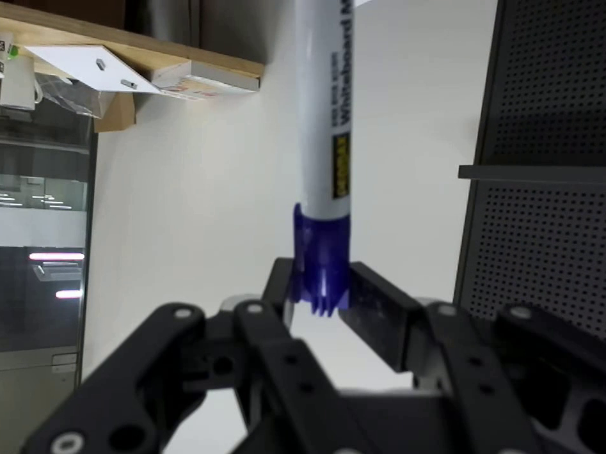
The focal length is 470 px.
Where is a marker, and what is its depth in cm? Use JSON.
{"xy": [326, 122], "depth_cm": 13.1}
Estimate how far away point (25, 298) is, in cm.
266.3
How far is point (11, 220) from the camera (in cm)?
259.6
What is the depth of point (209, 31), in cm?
150.0
